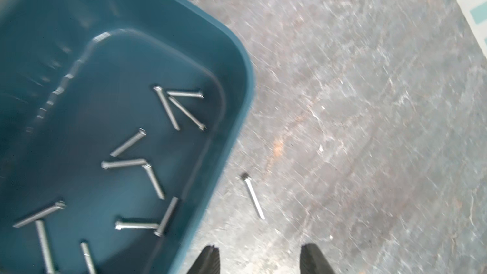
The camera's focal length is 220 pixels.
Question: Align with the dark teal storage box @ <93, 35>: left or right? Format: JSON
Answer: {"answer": "left"}

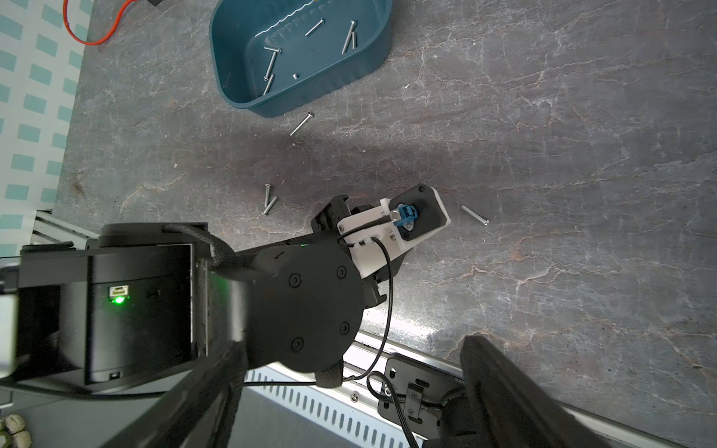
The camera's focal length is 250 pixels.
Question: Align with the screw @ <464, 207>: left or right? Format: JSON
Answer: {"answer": "right"}

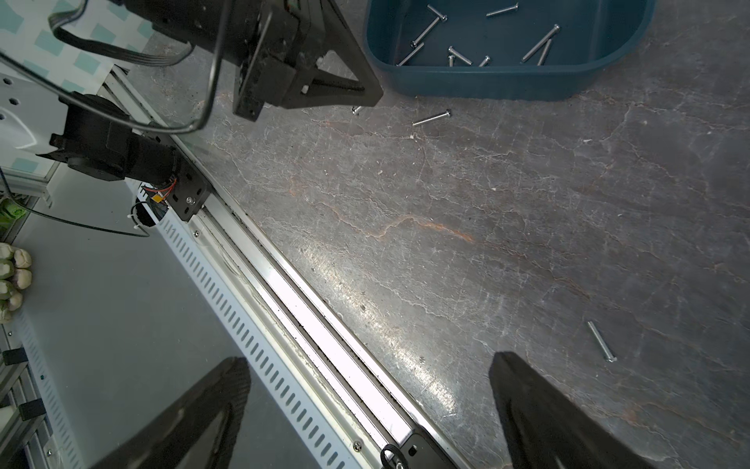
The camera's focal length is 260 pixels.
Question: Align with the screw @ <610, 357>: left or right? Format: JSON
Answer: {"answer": "right"}

